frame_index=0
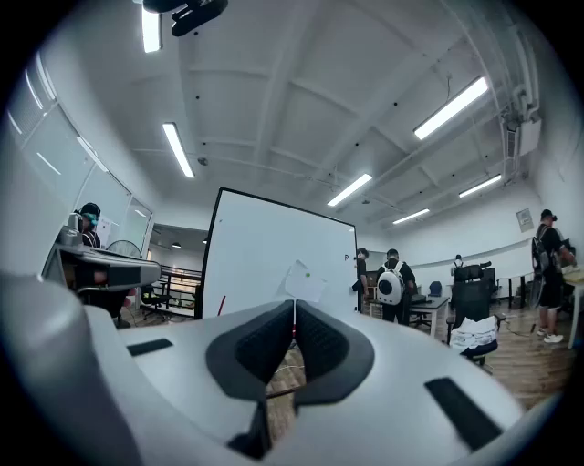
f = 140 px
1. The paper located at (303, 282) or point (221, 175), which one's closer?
The paper located at (303, 282)
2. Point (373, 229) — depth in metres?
5.55 metres
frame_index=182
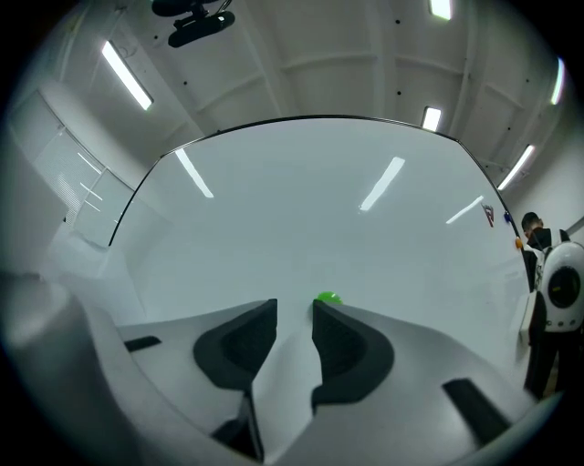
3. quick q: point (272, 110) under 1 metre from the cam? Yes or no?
No
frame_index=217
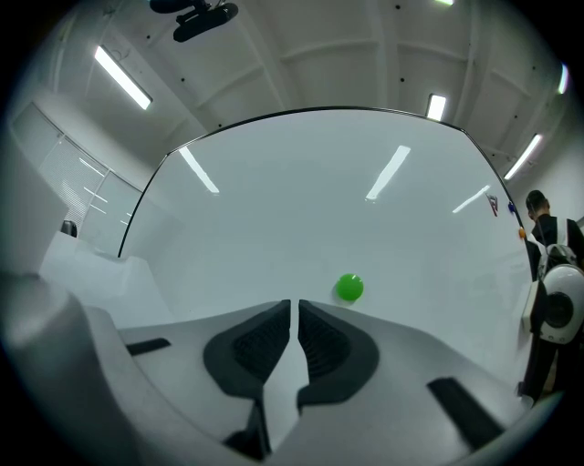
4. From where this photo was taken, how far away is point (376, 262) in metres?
0.15 metres
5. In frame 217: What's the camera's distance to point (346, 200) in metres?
0.19 metres
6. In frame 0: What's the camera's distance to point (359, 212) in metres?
5.17 metres
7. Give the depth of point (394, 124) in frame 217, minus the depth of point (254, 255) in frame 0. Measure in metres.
-0.55 metres
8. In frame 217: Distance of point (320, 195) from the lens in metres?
0.20 metres
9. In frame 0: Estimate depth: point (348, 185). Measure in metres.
2.57 metres
